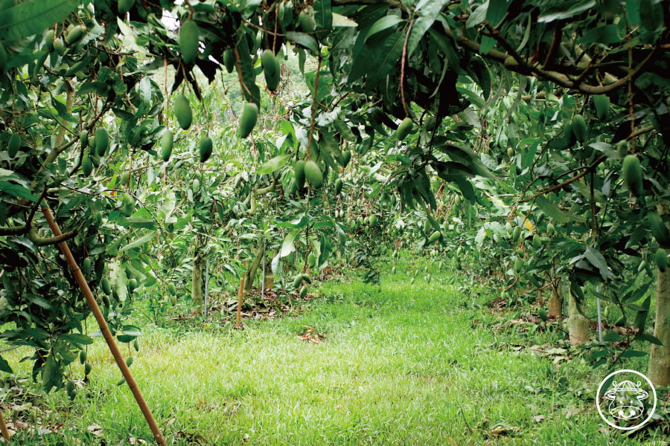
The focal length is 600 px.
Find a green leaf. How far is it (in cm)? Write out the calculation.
Position in the image: (248, 73)
Edges: (240, 28), (259, 108)
Size in the image = √((259 - 240)² + (108 - 28)²) = 82 px
Real size ≈ 21.3 cm
Distance = focal length × real size / size in the image = 600 × 21.3 / 82 = 155.9 cm
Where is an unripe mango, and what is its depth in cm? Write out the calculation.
Position in the image: (188, 41)
Edges: (187, 64), (189, 20)
Size in the image = √((189 - 187)² + (64 - 20)²) = 44 px
Real size ≈ 10.7 cm
Distance = focal length × real size / size in the image = 600 × 10.7 / 44 = 145.9 cm
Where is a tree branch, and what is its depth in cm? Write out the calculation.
Position in the image: (566, 181)
Edges: (519, 202), (607, 158)
Size in the image = √((607 - 519)² + (202 - 158)²) = 98 px
Real size ≈ 35.1 cm
Distance = focal length × real size / size in the image = 600 × 35.1 / 98 = 214.9 cm
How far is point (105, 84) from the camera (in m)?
1.974
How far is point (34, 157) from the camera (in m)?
2.415
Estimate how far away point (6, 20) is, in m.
1.323
